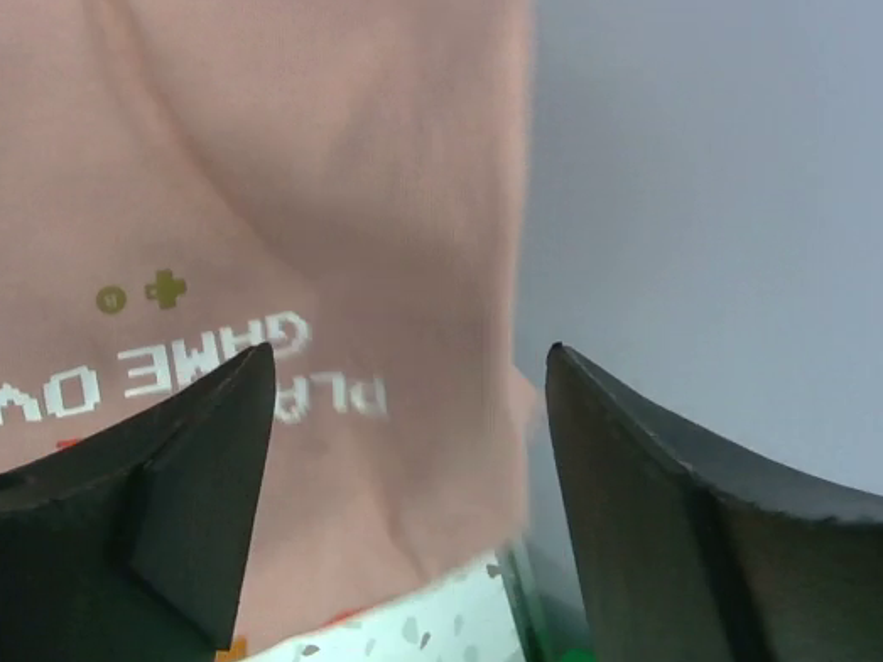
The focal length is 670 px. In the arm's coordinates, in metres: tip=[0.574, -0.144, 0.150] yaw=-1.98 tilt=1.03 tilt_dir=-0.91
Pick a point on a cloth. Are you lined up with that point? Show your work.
Cloth: pixel (142, 168)
Spot straight below the gripper: (217, 325)
Offset right in the image ≈ -0.024 m
Offset up in the image ≈ 0.054 m
Image right, in the arm's axes = (cos(yaw), sin(yaw)) = (cos(-1.98), sin(-1.98)) = (-0.398, -0.917)
Image up, in the arm's axes = (-sin(yaw), cos(yaw)) = (0.917, -0.398)
Move = offset right × image right + offset up × image up = -0.024 × (-0.398, -0.917) + 0.054 × (0.917, -0.398) = (0.059, 0.001) m
New position = tip + move = (0.574, -0.144) + (0.059, 0.001) = (0.633, -0.143) m
Distance to move = √(0.059² + 0.001²) = 0.059 m
Lined up (within 0.02 m)? 0.059 ≥ 0.02, so no
